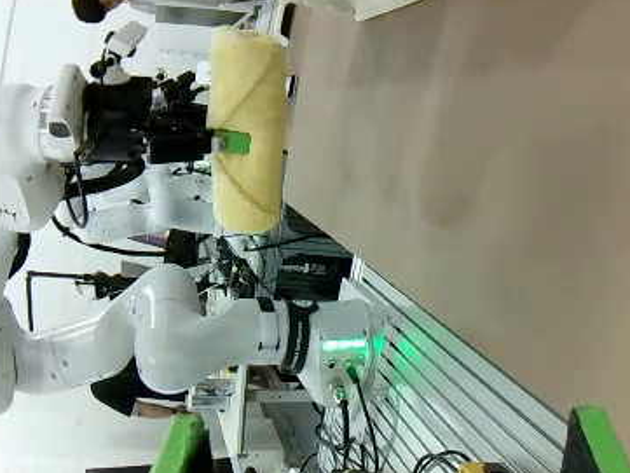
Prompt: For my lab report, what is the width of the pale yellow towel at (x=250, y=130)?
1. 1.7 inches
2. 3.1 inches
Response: 2

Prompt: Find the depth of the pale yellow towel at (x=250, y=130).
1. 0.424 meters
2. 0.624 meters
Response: 2

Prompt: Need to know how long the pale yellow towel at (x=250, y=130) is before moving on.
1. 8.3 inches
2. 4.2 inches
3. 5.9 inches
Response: 1

